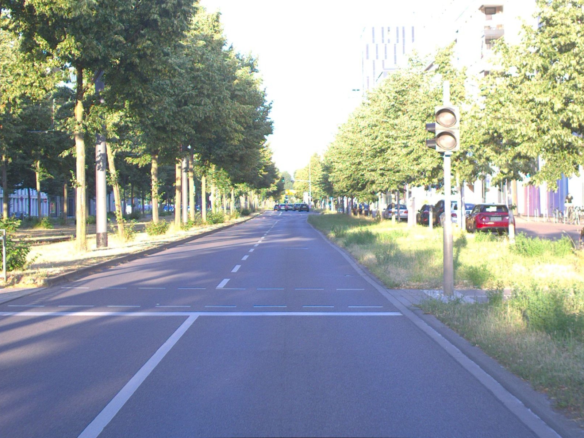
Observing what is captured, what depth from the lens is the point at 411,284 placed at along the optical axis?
22.7 meters

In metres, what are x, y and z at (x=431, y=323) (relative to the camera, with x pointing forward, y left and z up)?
(16.13, -1.80, -1.34)

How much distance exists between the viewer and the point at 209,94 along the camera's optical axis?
53826mm

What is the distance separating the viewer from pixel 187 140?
53.0 meters

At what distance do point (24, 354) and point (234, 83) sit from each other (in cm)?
4169

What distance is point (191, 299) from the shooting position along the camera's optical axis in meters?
20.2

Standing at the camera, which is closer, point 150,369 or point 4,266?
point 150,369

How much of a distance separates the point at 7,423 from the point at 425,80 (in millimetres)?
55716

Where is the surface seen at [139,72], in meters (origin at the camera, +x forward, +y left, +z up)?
(34.65, 4.24, 4.04)

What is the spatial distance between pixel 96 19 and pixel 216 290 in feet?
17.6

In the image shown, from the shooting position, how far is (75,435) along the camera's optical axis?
8290 mm

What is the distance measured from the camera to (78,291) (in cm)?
2195

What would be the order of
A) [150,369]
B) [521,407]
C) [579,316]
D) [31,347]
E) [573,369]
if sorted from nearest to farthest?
[521,407]
[573,369]
[150,369]
[31,347]
[579,316]

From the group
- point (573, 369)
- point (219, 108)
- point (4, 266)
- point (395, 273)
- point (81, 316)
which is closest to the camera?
point (573, 369)

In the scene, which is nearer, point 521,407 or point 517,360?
point 521,407

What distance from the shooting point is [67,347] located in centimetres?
1349

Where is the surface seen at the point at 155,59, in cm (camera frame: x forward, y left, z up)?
(3406, 371, 431)

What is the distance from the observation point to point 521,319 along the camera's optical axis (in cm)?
1440

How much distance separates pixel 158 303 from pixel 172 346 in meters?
6.04

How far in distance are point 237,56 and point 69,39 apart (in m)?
38.7

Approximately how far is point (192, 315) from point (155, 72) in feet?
57.7

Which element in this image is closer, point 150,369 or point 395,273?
point 150,369

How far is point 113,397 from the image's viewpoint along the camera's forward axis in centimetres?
985
